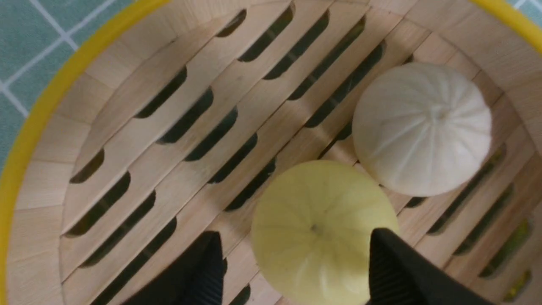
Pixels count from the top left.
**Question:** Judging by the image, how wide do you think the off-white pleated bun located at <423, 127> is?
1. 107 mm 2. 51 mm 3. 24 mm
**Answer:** 2. 51 mm

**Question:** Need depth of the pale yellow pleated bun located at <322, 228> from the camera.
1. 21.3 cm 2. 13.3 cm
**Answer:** 2. 13.3 cm

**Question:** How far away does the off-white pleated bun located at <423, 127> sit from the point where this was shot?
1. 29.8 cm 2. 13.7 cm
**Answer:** 2. 13.7 cm

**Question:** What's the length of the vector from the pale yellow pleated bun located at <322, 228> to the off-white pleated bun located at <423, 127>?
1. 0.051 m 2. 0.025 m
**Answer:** 1. 0.051 m

